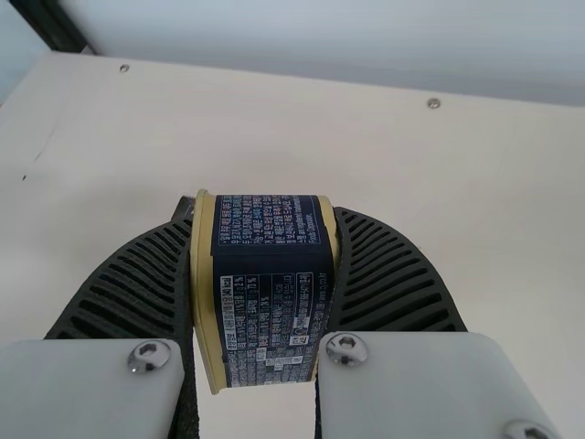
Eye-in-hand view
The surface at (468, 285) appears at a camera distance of 13 in.
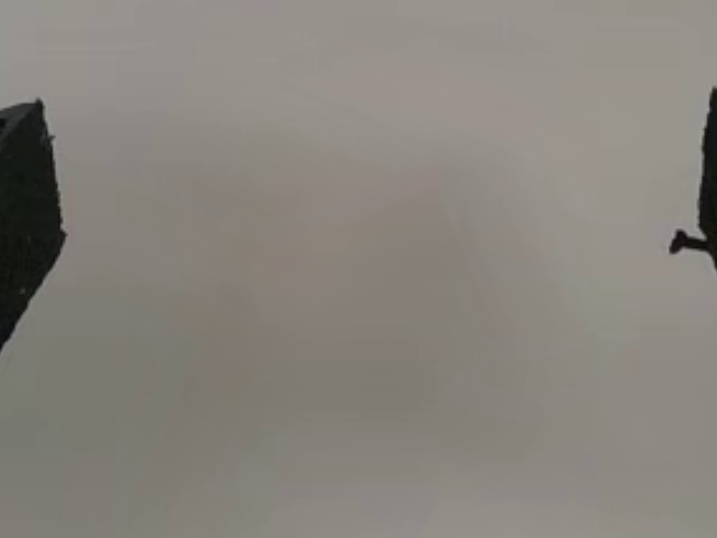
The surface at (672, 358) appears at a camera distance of 11 in.
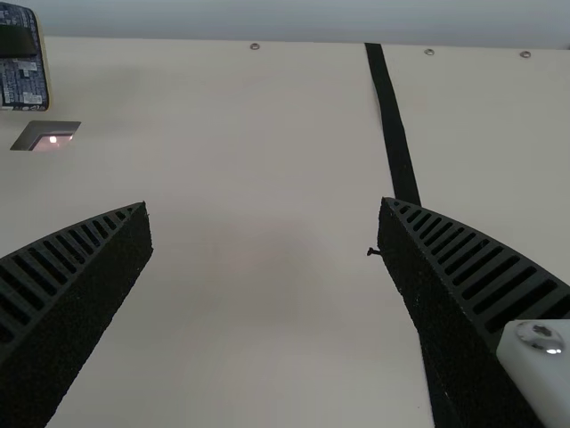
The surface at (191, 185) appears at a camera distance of 14 in.
